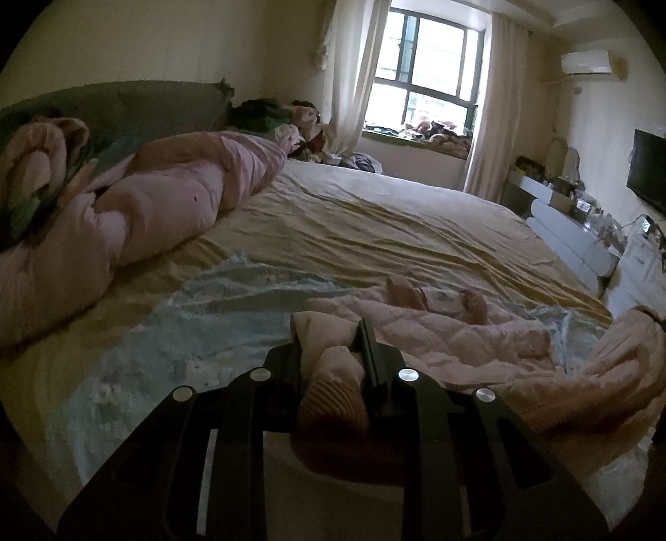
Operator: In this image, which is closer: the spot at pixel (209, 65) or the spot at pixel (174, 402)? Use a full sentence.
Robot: The spot at pixel (209, 65) and the spot at pixel (174, 402) differ in depth, and the closer of them is the spot at pixel (174, 402).
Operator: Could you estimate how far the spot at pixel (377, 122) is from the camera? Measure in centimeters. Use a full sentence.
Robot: The distance from the camera to the spot at pixel (377, 122) is 277 cm.
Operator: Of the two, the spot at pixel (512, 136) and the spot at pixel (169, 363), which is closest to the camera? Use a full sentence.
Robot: Of the spot at pixel (512, 136) and the spot at pixel (169, 363), the one in front from the camera's view is the spot at pixel (169, 363).
